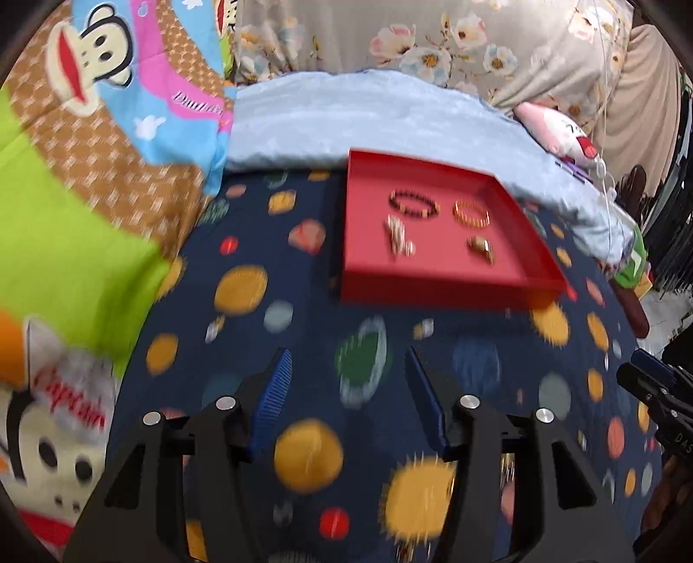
closest to lens, the point at <270, 66> or the point at <286, 340>: The point at <286, 340>.
the point at <322, 247> vs the point at <417, 67> farther: The point at <417, 67>.
the point at <324, 280> camera depth: 0.25 meters.
depth of the point at <328, 321>: 0.22 meters.
camera depth of the point at <291, 162>: 0.36 meters.
